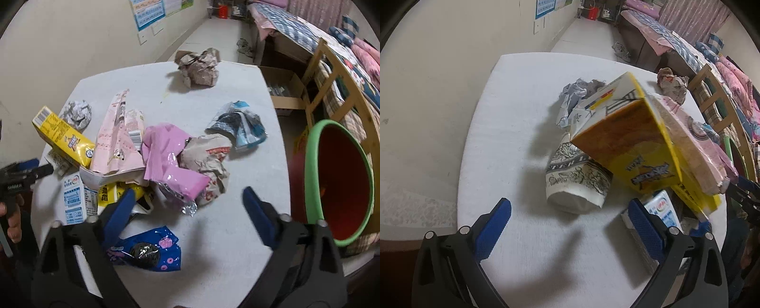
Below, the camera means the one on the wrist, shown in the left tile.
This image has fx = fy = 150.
The milk carton at (75, 201) or the point at (179, 116): which one is nearer the camera? Tell me briefly. Answer: The milk carton at (75, 201) is nearer.
The pink box at (117, 142) or the point at (210, 222): which one is nearer the camera? Tell me briefly. Answer: The pink box at (117, 142) is nearer.
The point at (247, 199) or the blue cookie wrapper at (147, 251): which one is nearer the camera? Tell me briefly. Answer: The point at (247, 199) is nearer.
